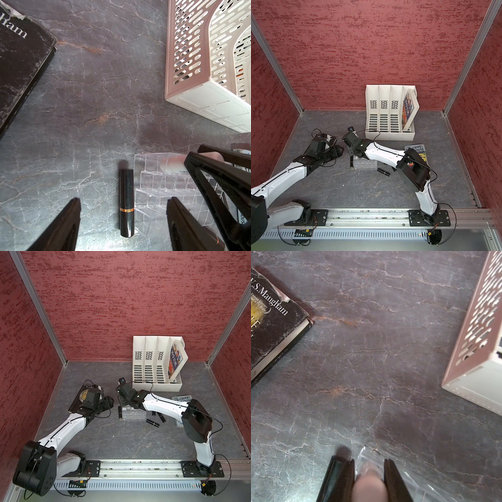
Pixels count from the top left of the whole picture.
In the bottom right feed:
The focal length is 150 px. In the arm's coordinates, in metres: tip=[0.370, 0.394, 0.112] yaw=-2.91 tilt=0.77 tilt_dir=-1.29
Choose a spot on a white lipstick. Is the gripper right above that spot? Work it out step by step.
White lipstick: at (370, 495)
Where the gripper would land: (368, 469)
Error right in the picture: about 0.002 m
Error up in the picture: about -0.006 m
Picture right, in the arm's axes = (cos(yaw), sin(yaw)) = (cos(-2.91), sin(-2.91)) = (-0.973, -0.230)
Picture up, in the arm's axes = (-sin(yaw), cos(yaw)) = (0.230, -0.973)
Move = error right * picture right + error up * picture up = 0.002 * (-0.973, -0.230) + (-0.006) * (0.230, -0.973) = (-0.003, 0.005) m
Goal = tip + move = (0.370, 0.394) + (-0.003, 0.005) = (0.367, 0.399) m
Distance to move = sqrt((-0.003)^2 + 0.005^2) = 0.006 m
Lined up (within 0.02 m)? 0.006 < 0.02, so yes
